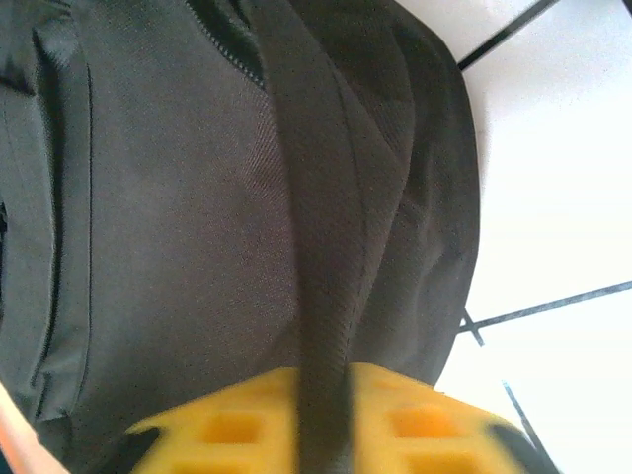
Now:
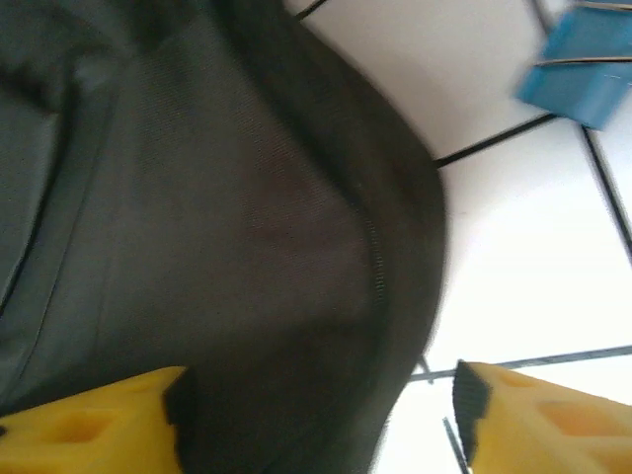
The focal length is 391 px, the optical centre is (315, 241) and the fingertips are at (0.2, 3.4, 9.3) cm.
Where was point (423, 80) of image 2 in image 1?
out of view
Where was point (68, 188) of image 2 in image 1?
[76, 169]
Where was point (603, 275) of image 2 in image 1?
out of view
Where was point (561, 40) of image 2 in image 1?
out of view
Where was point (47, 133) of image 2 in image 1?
[35, 118]
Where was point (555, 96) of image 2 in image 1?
out of view
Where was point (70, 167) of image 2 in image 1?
[72, 148]
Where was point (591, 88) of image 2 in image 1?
out of view
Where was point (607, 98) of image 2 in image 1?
out of view
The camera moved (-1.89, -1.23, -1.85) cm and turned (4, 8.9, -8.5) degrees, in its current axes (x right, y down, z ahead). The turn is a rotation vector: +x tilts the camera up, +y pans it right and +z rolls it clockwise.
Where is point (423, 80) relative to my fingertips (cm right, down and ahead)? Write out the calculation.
In image 1: out of view, so can't triangulate
Depth ~ 17.8 cm
Right of the camera = (x - centre x) * depth / focal length = (423 - 315) * 17.8 / 391 = 4.9 cm
Down from the camera = (y - centre y) * depth / focal length = (80 - 241) * 17.8 / 391 = -7.3 cm
From the fingertips = (right, down, depth) - fingertips = (4.9, -7.3, 17.8) - (0.2, 3.4, 9.3) = (4.7, -10.7, 8.5) cm
Between the fingers? no
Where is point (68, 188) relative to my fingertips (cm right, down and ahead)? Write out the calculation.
In image 1: (76, 169)
Lens distortion: small
With the camera's turn undone = (76, 169) rotated by (-4, -8.9, 8.5) degrees = (1, 148)
Shift in x = 1 - 68 = -67 px
Pixels from centre = 1 - 315 = -314 px
Depth = (focal length * move right - pixels from centre * move ahead) / shift = (391 * (-1.89) - (-314) * (-1.85)) / (-67) = (-738.99 - 580.9) / (-67) = -1319.89 / (-67) = 19.7 cm
Right of the camera ~ -12.6 cm
Down from the camera ~ -2.7 cm
From the fingertips = (right, down, depth) - fingertips = (-12.6, -2.7, 19.7) - (0.2, 3.4, 9.3) = (-12.8, -6.1, 10.4) cm
Between the fingers? no
